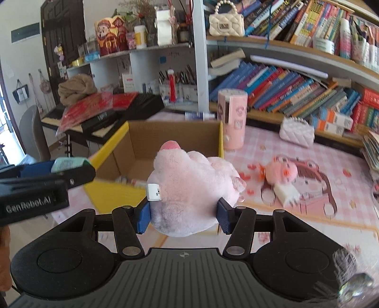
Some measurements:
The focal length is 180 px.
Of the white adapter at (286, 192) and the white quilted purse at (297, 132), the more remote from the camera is the white quilted purse.
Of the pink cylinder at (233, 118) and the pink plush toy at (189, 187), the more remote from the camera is the pink cylinder.
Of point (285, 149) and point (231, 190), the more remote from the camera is point (285, 149).
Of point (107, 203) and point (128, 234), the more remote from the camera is point (107, 203).
